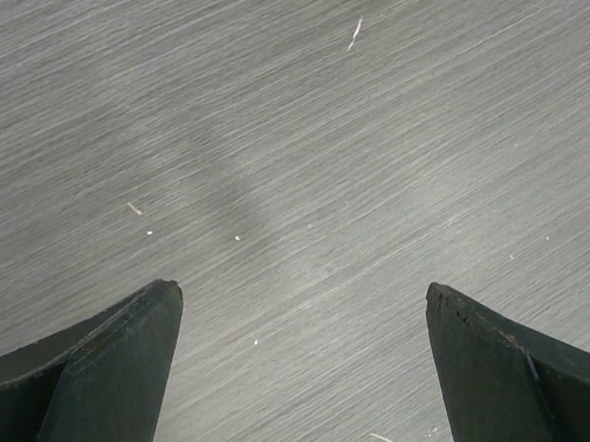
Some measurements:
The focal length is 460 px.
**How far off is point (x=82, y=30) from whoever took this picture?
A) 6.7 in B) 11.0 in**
B

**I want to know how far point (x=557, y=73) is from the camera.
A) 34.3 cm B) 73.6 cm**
A

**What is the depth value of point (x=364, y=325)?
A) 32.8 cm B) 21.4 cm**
A

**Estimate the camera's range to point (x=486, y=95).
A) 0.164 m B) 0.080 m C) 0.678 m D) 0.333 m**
D

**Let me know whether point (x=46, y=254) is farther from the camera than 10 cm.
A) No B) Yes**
B

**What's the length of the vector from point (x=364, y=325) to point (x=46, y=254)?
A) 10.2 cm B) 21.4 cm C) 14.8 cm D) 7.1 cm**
B

